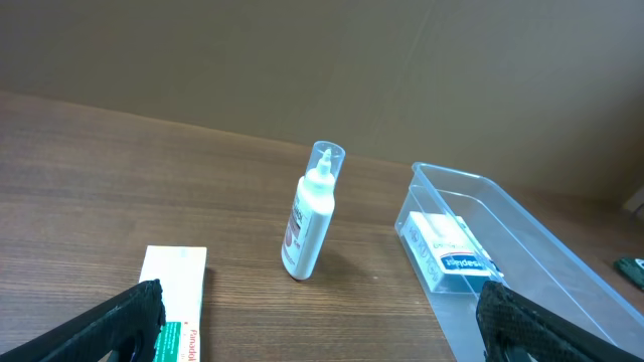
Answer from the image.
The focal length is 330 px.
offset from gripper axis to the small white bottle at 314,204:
Left 7 millimetres / down 72 millimetres.
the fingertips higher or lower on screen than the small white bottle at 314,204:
Lower.
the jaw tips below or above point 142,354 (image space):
Above.
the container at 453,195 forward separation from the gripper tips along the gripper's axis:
338 millimetres.
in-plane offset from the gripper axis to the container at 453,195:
Right 185 millimetres / down 150 millimetres.
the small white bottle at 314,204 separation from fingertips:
193 millimetres.
